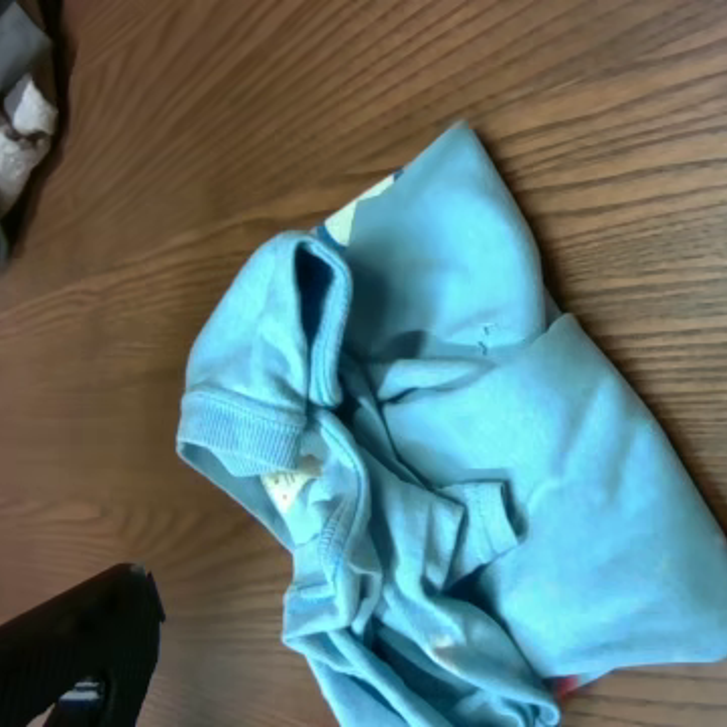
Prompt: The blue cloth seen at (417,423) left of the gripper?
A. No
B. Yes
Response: B. Yes

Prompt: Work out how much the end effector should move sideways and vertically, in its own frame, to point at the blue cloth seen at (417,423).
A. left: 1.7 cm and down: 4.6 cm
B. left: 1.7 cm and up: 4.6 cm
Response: A. left: 1.7 cm and down: 4.6 cm

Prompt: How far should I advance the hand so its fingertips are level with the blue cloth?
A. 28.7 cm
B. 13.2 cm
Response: B. 13.2 cm

